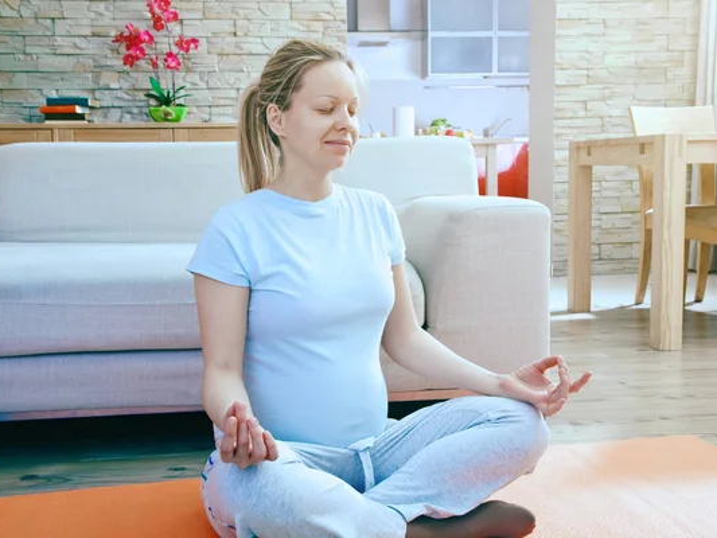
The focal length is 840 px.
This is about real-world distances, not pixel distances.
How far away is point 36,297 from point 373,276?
811 millimetres

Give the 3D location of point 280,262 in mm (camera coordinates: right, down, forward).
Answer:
(-101, -8, 1081)

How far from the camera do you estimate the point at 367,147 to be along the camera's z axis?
7.62ft

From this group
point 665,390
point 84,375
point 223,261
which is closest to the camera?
point 223,261

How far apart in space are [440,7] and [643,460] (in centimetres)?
587

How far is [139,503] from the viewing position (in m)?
1.39

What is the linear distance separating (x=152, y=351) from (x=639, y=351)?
1628 mm

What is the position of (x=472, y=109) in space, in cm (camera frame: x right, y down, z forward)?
(99, -139, 731)

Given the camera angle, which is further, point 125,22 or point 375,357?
point 125,22

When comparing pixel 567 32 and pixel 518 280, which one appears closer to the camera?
pixel 518 280

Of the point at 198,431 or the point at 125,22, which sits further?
the point at 125,22

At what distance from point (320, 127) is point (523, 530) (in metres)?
0.56

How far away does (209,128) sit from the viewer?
416 centimetres

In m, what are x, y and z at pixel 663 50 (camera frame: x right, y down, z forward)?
(1.68, -1.21, 4.65)

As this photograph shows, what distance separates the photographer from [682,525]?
4.19 ft

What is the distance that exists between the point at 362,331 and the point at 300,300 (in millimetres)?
103

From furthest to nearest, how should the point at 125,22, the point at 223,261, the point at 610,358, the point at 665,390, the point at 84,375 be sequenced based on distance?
the point at 125,22, the point at 610,358, the point at 665,390, the point at 84,375, the point at 223,261

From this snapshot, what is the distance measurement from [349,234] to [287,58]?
0.25m

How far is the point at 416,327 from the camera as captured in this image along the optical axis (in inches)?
48.5

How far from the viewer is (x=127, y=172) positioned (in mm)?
2266

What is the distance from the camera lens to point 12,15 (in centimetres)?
423

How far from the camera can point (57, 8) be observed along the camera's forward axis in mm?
4261

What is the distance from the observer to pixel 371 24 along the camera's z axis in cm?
691
